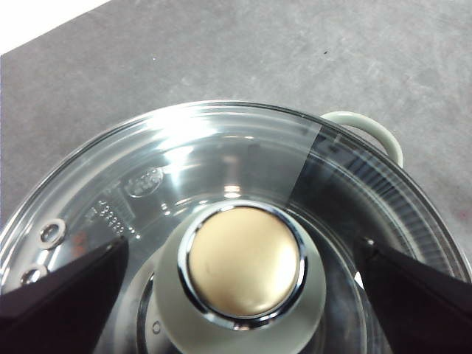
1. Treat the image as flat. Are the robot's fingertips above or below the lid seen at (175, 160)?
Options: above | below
below
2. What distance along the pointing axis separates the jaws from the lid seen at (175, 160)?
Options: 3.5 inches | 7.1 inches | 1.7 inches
3.5 inches
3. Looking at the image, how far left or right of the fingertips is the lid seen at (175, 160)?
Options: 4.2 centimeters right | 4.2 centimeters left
4.2 centimeters left
